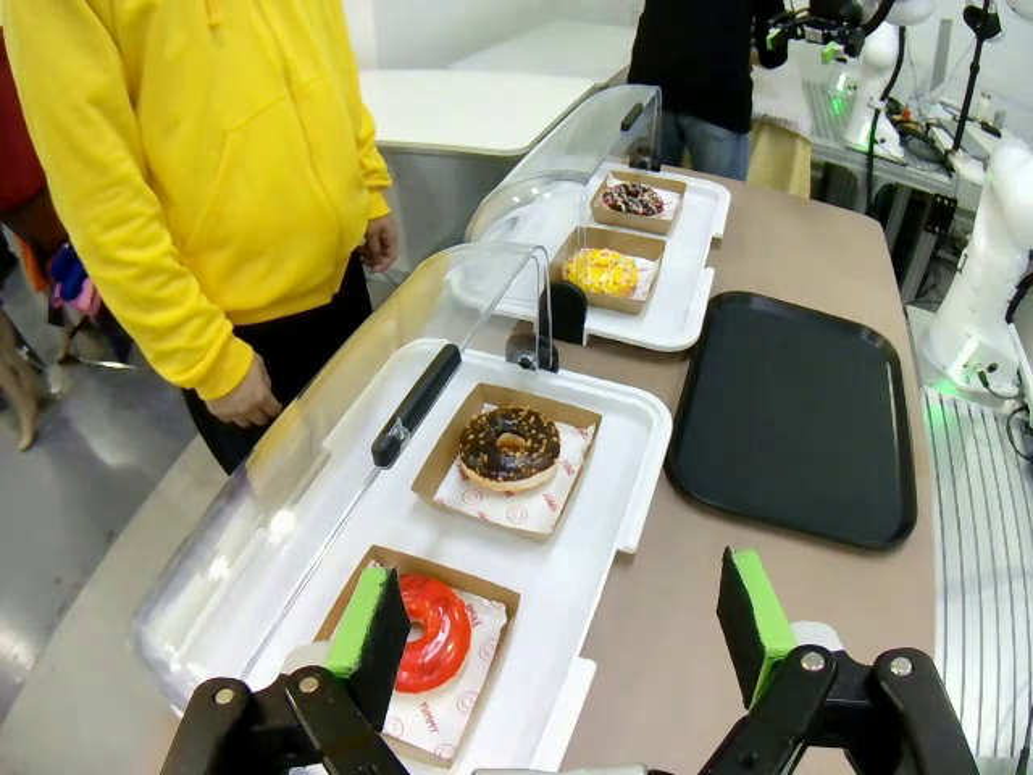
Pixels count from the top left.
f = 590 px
Judging by the image, how wide do you think the chocolate donut @ 507,444 is? ~0.089 metres
From the camera's point of view, is the red-glazed donut @ 431,657 or the black tray farther away? the black tray
